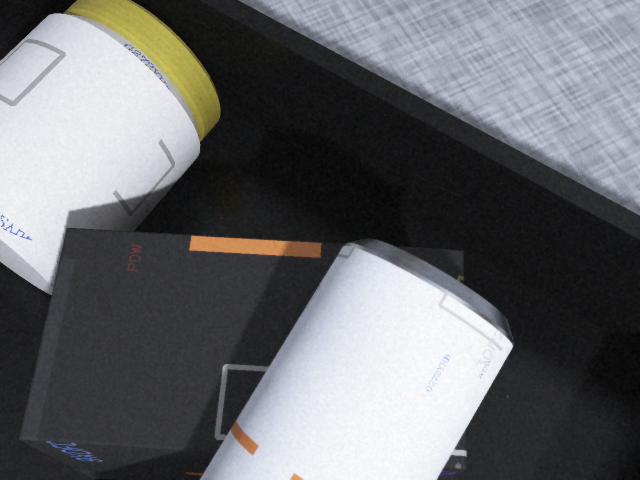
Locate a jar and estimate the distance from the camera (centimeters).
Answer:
(93, 128), 27.3 centimeters

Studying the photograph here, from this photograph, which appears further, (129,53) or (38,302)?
(38,302)

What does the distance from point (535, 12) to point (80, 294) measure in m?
0.272

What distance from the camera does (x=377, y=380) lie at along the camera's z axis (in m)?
0.183

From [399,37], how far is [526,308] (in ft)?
0.498

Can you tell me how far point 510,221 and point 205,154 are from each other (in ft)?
0.467

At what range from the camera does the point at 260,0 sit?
396mm

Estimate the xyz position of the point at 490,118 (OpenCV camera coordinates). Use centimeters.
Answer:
(8.0, -5.7, 36.4)

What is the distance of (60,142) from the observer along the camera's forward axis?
268 mm

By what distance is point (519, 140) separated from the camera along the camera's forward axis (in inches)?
14.14

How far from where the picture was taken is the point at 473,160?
10.84 inches

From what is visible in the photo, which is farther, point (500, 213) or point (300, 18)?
point (300, 18)

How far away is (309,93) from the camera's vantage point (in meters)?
0.306

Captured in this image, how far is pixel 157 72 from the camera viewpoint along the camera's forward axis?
0.944 ft

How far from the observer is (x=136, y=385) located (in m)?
0.228

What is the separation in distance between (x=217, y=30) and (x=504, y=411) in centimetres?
18.9

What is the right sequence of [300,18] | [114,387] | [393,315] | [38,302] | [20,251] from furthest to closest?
[300,18] → [38,302] → [20,251] → [114,387] → [393,315]

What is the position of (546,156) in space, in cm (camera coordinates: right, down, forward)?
(10.4, -3.8, 35.5)
